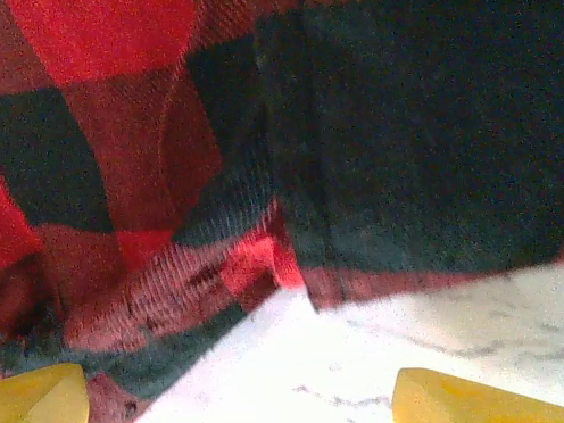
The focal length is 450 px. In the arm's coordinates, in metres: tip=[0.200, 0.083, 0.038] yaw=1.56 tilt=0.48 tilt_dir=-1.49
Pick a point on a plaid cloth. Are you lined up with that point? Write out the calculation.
Plaid cloth: pixel (135, 135)
Going straight down, the gripper lands at: (293, 309)
Offset right in the picture ≈ -0.040 m
Offset up in the picture ≈ 0.043 m
Picture right, in the arm's axes = (cos(yaw), sin(yaw)) = (cos(1.56), sin(1.56)) = (0.011, 1.000)
Picture up, in the arm's axes = (-sin(yaw), cos(yaw)) = (-1.000, 0.011)
Move = offset right × picture right + offset up × picture up = -0.040 × (0.011, 1.000) + 0.043 × (-1.000, 0.011) = (-0.043, -0.040) m
New position = tip + move = (0.200, 0.083) + (-0.043, -0.040) = (0.157, 0.043) m
Distance to move = √((-0.043)² + (-0.040)²) = 0.059 m
Lined up (within 0.02 m)? 0.059 ≥ 0.02, so no
